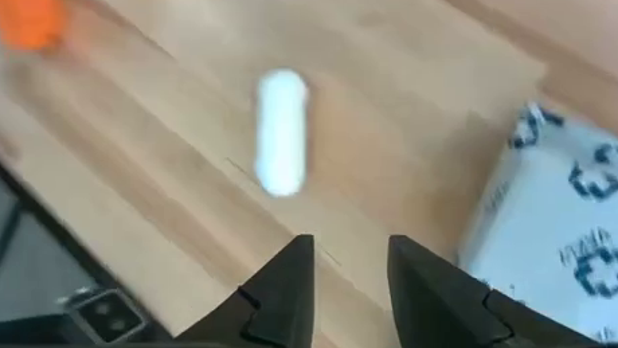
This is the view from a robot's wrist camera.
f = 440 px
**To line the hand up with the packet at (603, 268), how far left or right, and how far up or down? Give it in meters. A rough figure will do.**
0.12 m to the right; 0.05 m down

